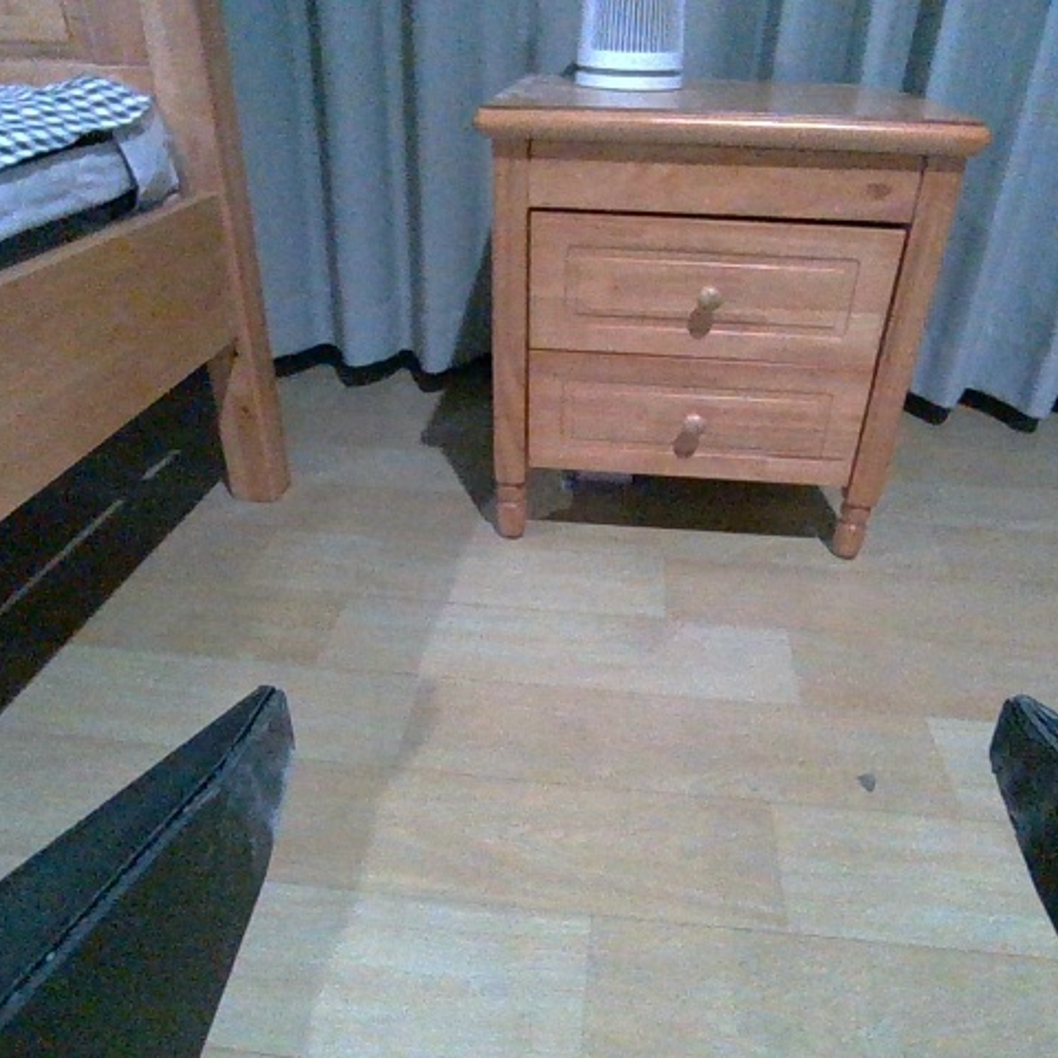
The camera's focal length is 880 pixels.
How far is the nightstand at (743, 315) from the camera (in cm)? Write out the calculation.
Physical span ≈ 43.2 cm
Opposite edges: (495, 300), (921, 326)
Apparent span = sqrt((921 - 495)^2 + (326 - 300)^2) = 427 px
Distance = focal length * physical span / apparent span = 880 * 43.2 / 427 = 89.0 cm
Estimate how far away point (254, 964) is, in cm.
60.1
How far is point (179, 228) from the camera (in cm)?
82.2
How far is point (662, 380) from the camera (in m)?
0.948
